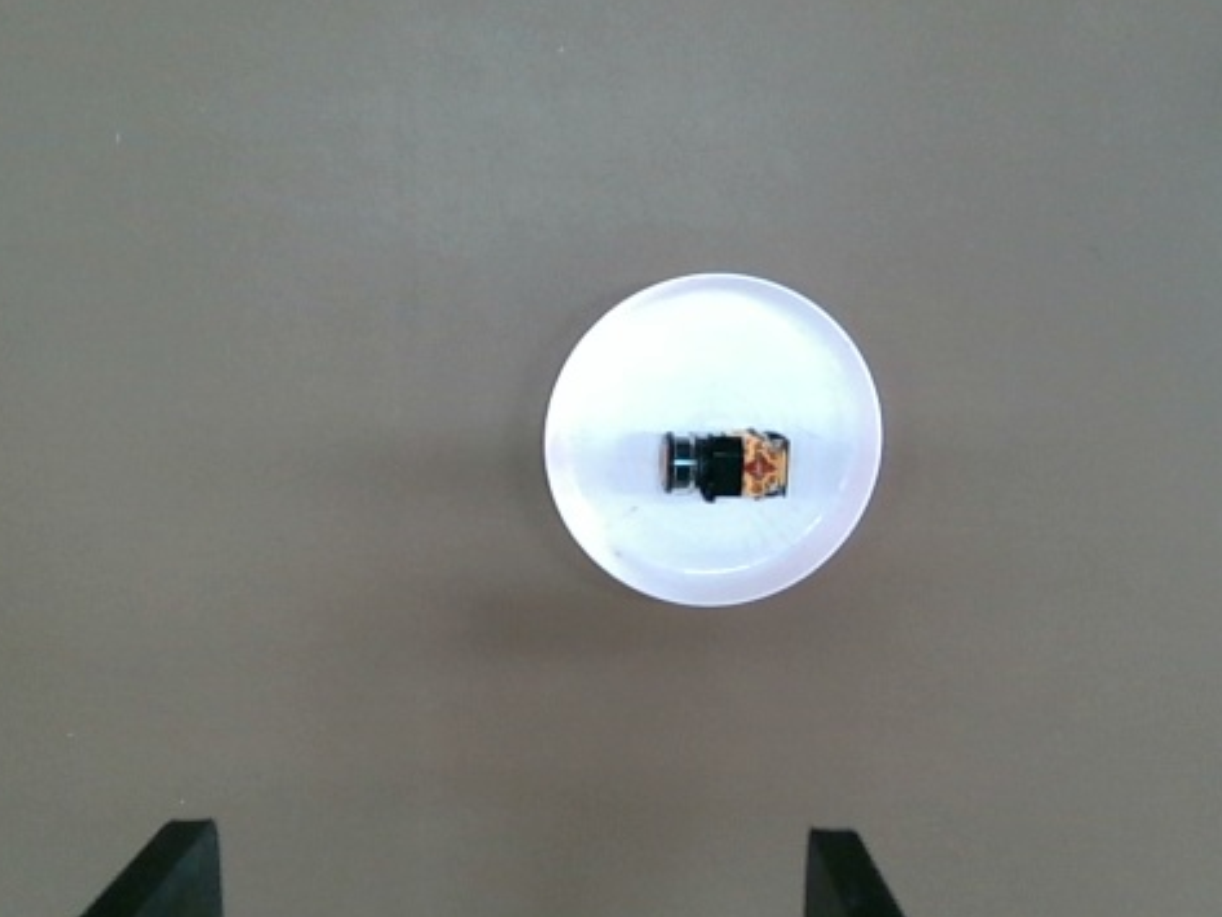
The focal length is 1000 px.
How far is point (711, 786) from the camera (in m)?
0.609
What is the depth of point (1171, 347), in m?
0.555
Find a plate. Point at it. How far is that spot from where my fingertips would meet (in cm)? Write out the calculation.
Where the fingertips would meet: pixel (521, 853), depth ≈ 16.4 cm
Plate: pixel (704, 355), depth ≈ 55.1 cm
Forward = object depth - fingertip depth = 55.1 - 16.4 = 38.7 cm
Right of the fingertips ≈ 7.5 cm
Down from the fingertips ≈ -13.4 cm
Distance = √(forward² + right² + down²) = √(38.7² + 7.5² + (-13.4)²) = 41.6 cm
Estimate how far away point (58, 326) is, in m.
0.553
